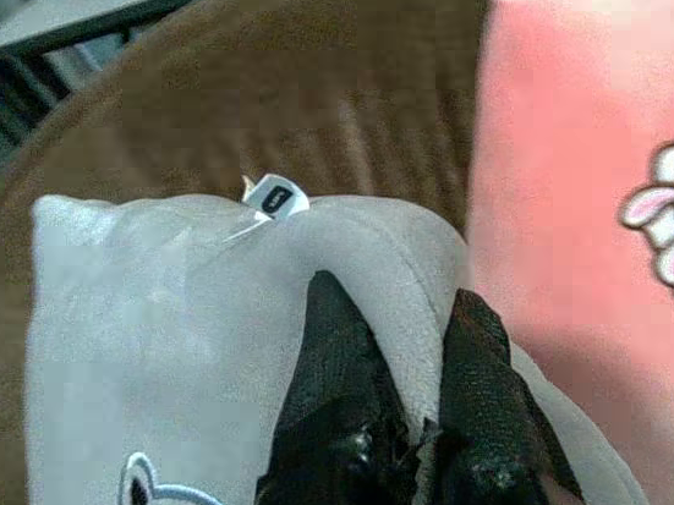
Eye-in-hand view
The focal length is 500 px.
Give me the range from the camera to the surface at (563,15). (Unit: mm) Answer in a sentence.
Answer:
The surface at (563,15) appears at a camera distance of 252 millimetres.
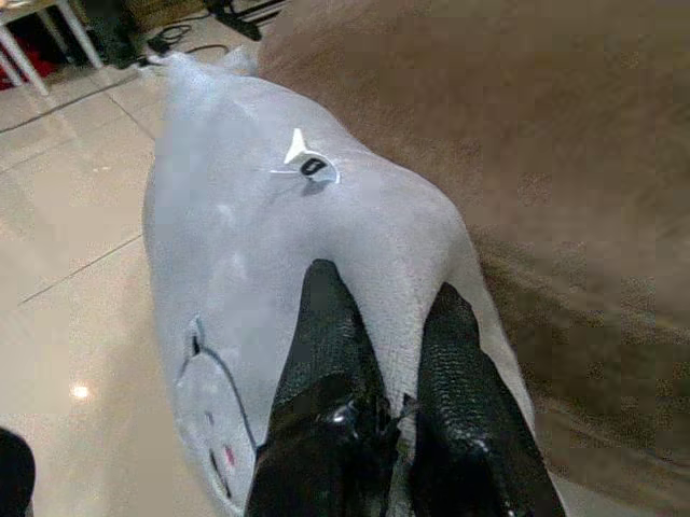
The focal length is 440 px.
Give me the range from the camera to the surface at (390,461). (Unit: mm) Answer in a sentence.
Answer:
The surface at (390,461) appears at a camera distance of 60 millimetres.
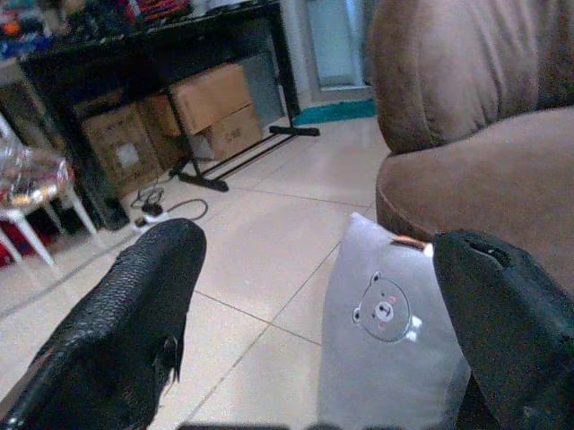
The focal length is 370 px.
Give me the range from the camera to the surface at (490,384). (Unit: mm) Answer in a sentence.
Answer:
The surface at (490,384) appears at a camera distance of 77 millimetres.
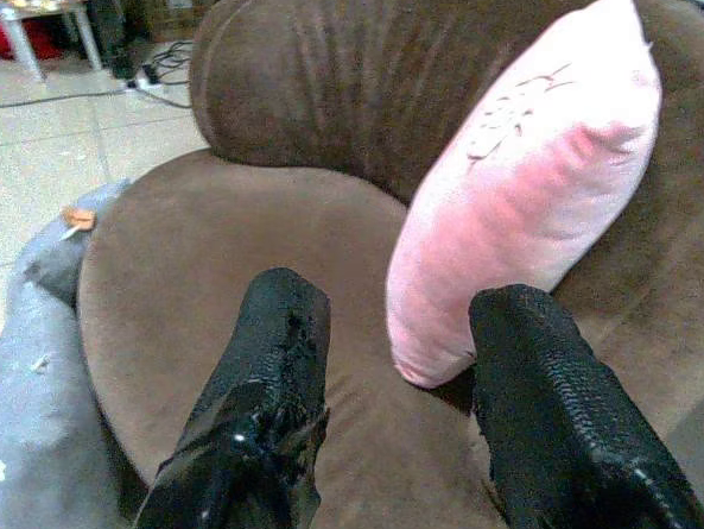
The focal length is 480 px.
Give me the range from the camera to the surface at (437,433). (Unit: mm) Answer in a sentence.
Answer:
The surface at (437,433) appears at a camera distance of 523 millimetres.
